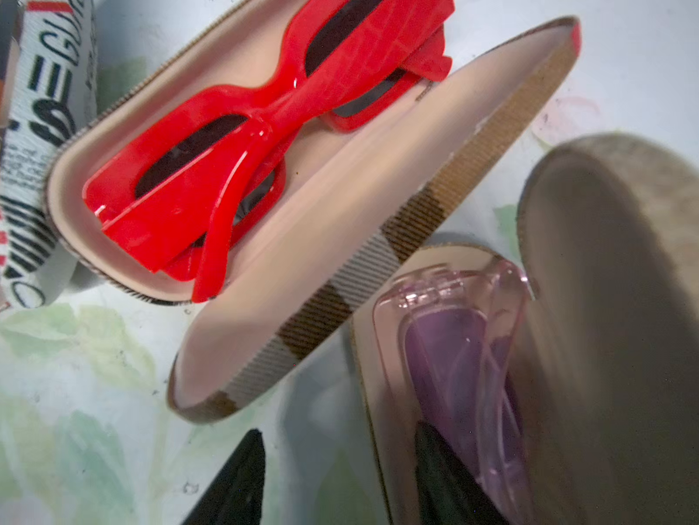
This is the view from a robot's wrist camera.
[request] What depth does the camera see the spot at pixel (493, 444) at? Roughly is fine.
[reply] Somewhere near 0.10 m.
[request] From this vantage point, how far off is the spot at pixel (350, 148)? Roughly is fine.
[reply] The depth is 0.12 m.
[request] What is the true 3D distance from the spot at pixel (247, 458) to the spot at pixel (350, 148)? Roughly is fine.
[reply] Around 0.11 m, point to point.
